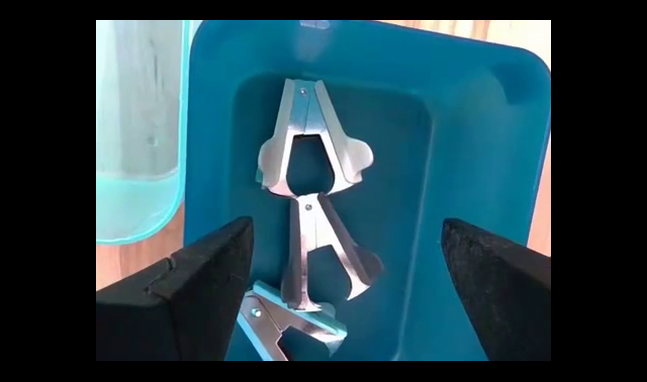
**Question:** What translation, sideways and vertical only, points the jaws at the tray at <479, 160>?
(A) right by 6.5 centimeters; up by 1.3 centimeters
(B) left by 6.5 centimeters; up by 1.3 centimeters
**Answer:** A

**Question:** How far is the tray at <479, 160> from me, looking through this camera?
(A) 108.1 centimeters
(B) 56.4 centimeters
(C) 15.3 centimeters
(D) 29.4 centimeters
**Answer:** C

